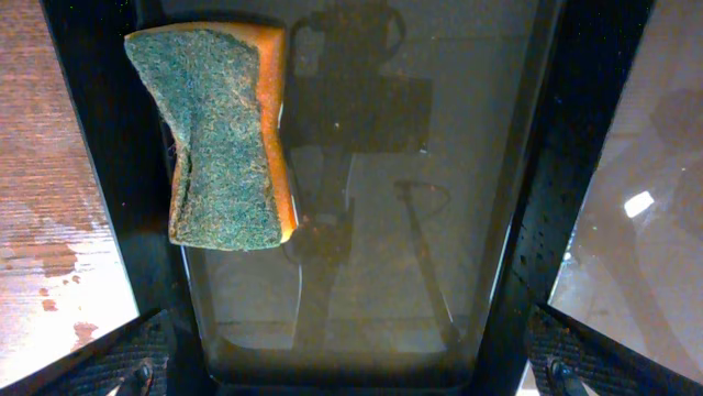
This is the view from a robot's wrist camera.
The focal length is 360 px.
the surface at column 48, row 322 / the surface at column 250, row 235 distance: 18.0 centimeters
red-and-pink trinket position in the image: Not in this picture
sponge in view: True
the surface at column 499, row 372 z-depth: 20.5 centimeters
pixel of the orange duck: No orange duck in this image
